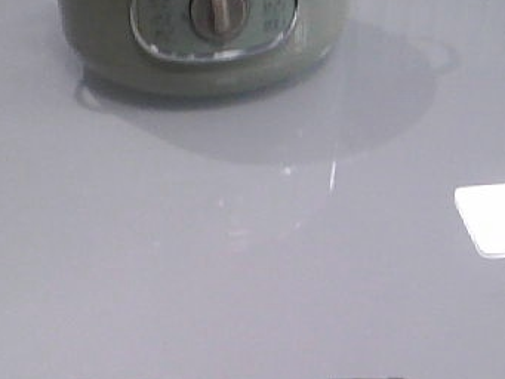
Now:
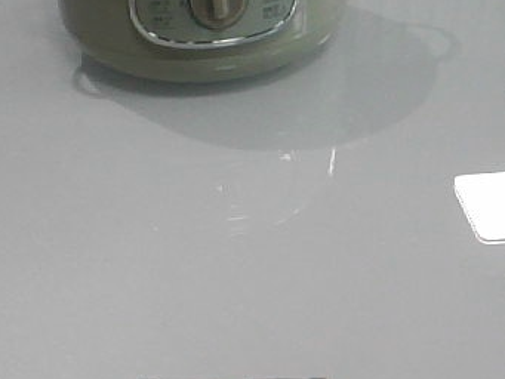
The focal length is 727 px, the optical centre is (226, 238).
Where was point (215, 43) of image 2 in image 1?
[216, 57]
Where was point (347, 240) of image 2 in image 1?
[349, 254]
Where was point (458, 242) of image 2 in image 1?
[460, 256]
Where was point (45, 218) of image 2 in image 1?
[47, 232]
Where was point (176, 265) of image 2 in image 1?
[178, 280]
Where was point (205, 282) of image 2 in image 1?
[207, 297]
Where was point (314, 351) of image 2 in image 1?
[317, 367]
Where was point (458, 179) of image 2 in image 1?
[458, 192]
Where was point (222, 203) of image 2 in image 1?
[224, 217]
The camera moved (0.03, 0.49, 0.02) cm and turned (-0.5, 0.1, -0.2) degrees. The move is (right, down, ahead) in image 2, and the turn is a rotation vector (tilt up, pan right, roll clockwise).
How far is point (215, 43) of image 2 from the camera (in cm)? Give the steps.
In image 1: (216, 57)
Lens distortion: small
Corrected for the turn = (216, 57) rotated by (0.5, -0.1, 0.2) degrees = (215, 50)
Disparity in y = 50 − 43 = 7 px, too small to triangulate
Estimated depth ≈ 53.6 cm
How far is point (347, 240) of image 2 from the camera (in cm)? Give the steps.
In image 1: (349, 254)
Lens distortion: small
Corrected for the turn = (349, 254) rotated by (0.5, -0.1, 0.2) degrees = (348, 248)
Disparity in y = 248 − 240 = 8 px, too small to triangulate
Estimated depth ≈ 43.9 cm
